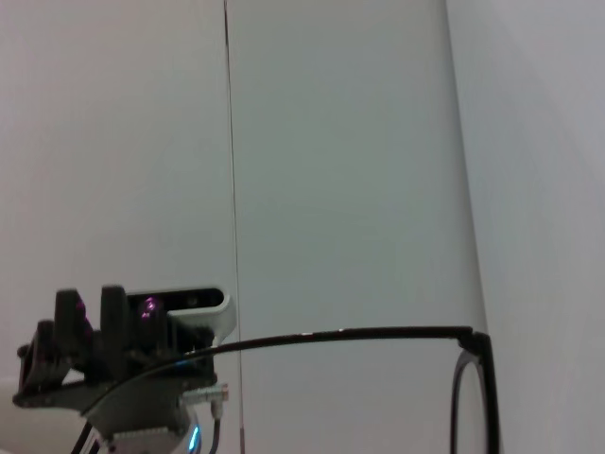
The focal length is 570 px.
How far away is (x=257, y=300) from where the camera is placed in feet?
2.759

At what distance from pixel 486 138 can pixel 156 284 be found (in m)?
0.527

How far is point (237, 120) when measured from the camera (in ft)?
2.853

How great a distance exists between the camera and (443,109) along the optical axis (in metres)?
0.923

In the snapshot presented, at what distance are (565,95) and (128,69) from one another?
23.42 inches

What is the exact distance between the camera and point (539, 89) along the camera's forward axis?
711 millimetres

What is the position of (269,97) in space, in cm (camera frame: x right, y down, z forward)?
(-6.0, -20.1, 88.1)

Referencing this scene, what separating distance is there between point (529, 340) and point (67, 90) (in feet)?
2.422

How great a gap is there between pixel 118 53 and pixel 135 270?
0.321 m

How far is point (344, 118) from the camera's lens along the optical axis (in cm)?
89.9

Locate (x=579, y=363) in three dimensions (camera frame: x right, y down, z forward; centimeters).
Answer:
(32.4, 16.2, 69.1)

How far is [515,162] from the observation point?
2.564 ft

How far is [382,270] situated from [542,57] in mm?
370

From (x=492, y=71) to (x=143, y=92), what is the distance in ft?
1.656

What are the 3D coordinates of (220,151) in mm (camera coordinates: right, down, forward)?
(-133, -115, 860)

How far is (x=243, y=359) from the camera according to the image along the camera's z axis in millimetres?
828

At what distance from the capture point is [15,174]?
2.618 ft

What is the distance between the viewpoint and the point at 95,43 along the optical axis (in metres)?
0.842
